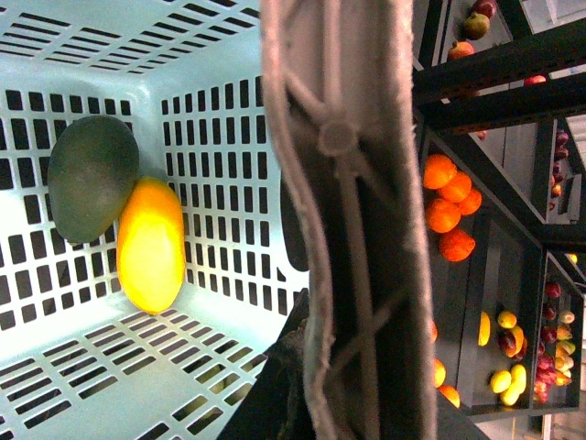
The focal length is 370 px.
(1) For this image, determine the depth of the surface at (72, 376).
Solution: 0.252m.
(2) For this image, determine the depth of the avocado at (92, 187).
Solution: 0.240m.
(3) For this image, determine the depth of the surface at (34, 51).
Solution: 0.229m.
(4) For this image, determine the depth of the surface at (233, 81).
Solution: 0.271m.
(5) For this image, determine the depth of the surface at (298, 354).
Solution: 0.078m.
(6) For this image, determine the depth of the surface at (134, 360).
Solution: 0.269m.
